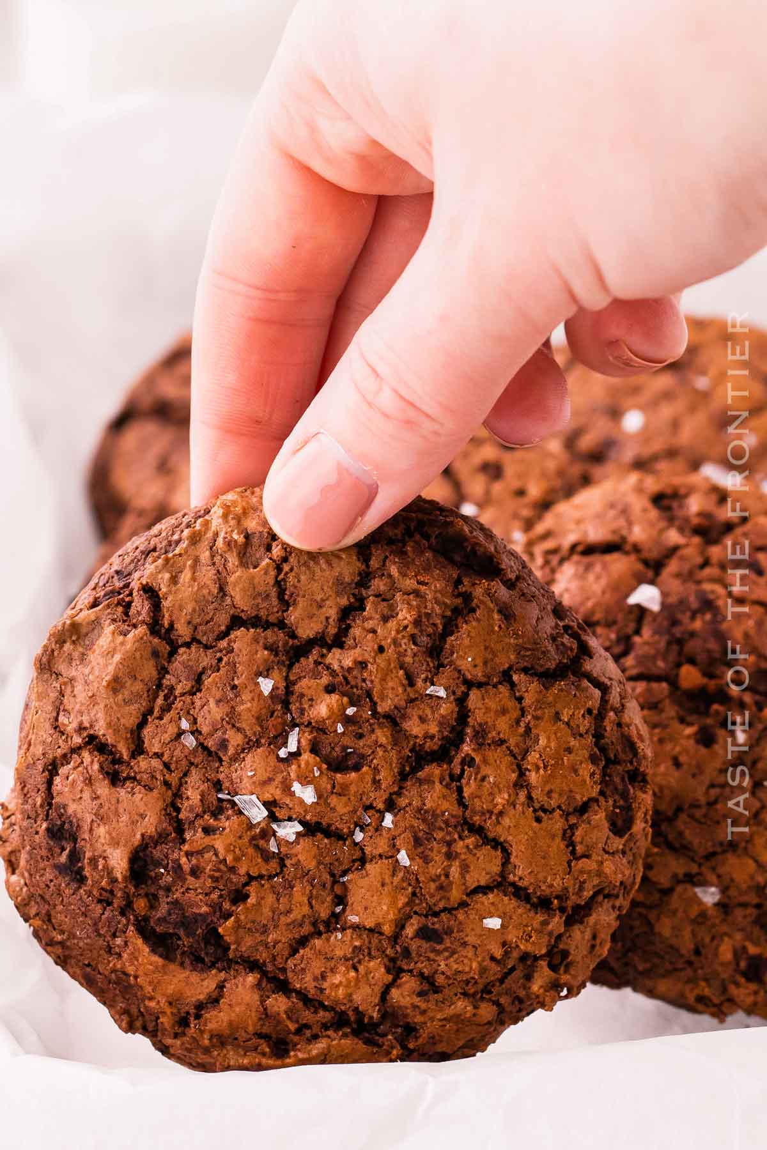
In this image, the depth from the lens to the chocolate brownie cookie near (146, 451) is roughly 27.3 cm.
